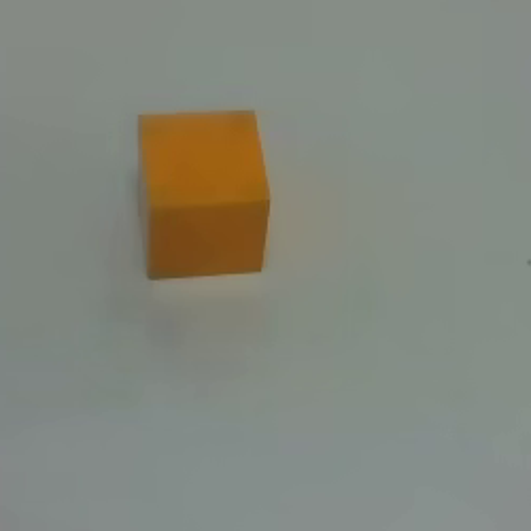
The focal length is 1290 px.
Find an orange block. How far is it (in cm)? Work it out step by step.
Location: (202, 190)
Endpoints: (201, 114), (210, 277)
Size in pixels = √((210 − 201)² + (277 − 114)²) = 163 px
Actual size ≈ 5.5 cm
Distance = focal length × actual size / size in pixels = 1290 × 5.5 / 163 = 43.5 cm
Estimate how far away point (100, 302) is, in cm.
43.3
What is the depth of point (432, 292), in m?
0.45
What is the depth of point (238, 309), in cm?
43.5
